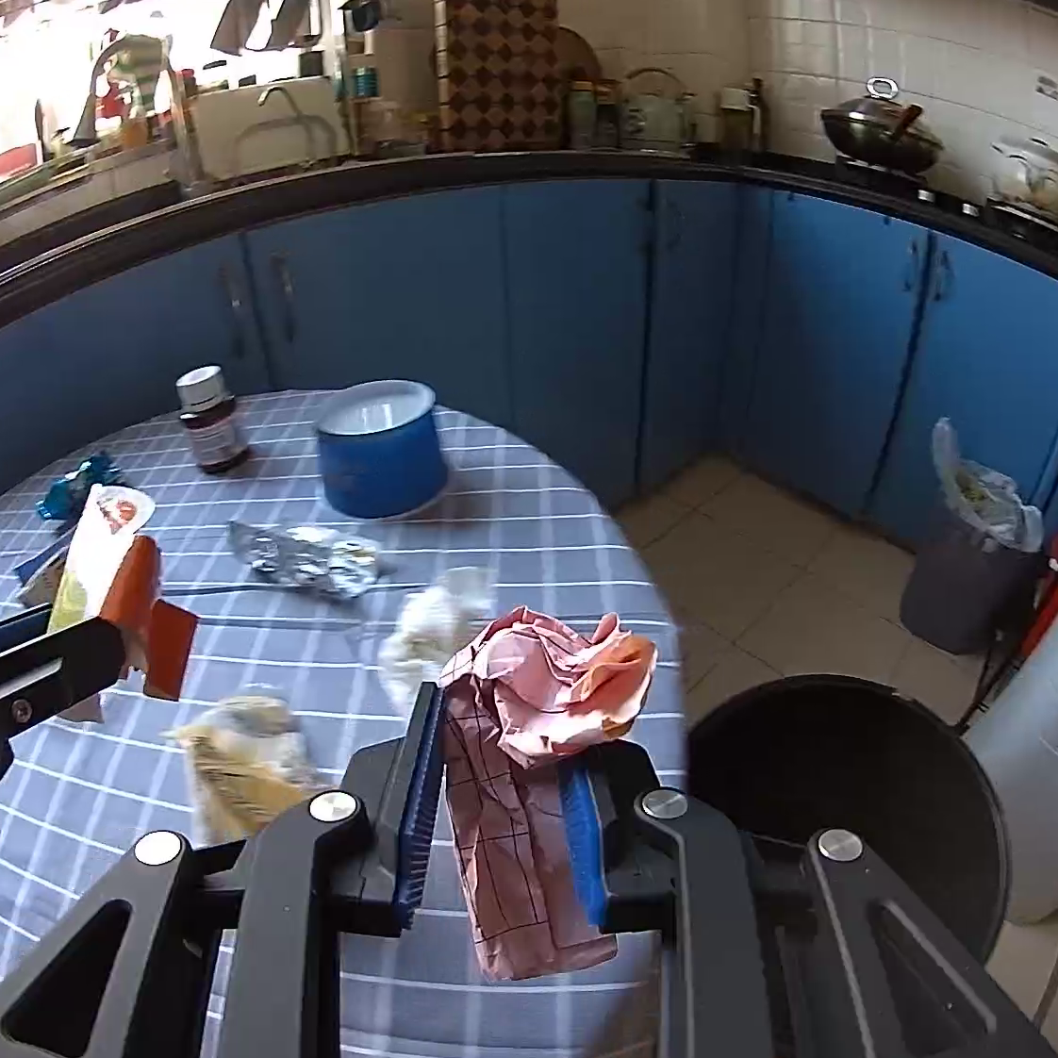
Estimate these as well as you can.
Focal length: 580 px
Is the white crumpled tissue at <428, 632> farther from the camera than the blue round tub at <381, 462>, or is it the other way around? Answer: The blue round tub.
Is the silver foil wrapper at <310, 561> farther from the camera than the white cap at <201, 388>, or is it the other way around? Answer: The white cap.
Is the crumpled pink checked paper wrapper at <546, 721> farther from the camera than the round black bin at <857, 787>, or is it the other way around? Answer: The round black bin.
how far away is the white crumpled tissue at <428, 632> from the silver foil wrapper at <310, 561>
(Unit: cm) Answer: 7.7 centimeters.
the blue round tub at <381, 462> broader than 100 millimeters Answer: No.
